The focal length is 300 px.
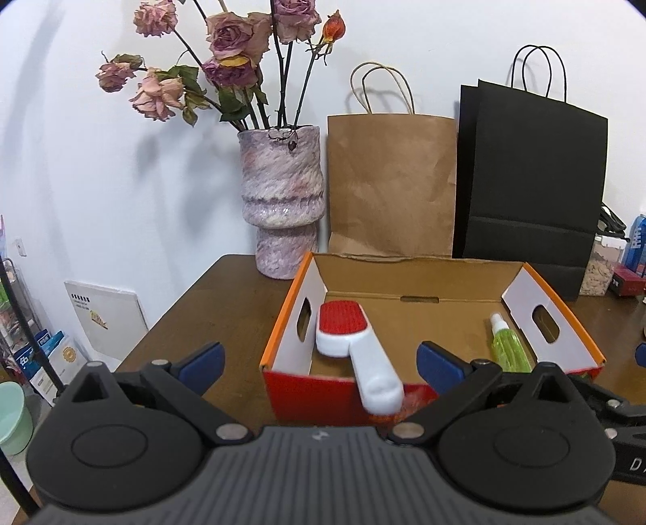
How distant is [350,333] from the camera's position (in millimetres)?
267

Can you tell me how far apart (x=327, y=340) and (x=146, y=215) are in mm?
577

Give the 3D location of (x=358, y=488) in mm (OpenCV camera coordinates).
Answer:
(7, 39, 43)

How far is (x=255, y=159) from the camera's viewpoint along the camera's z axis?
15.44 inches

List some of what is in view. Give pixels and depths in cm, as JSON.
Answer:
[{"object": "brown counter", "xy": [226, 299], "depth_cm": 43.7}]

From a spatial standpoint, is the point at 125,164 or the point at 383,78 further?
the point at 125,164

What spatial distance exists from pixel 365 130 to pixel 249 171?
184mm

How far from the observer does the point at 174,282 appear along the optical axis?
685 mm

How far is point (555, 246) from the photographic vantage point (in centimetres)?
36.9

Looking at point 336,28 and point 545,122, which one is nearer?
point 336,28

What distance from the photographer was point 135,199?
602 millimetres

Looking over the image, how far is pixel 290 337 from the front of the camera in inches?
10.93

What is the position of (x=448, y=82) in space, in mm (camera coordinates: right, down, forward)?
(208, -308, 393)

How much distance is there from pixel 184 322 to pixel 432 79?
0.54 m

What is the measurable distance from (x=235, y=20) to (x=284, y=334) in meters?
0.33

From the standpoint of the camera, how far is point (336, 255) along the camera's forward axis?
41.0 centimetres

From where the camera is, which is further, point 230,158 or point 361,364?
point 230,158

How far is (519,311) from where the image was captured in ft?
1.15
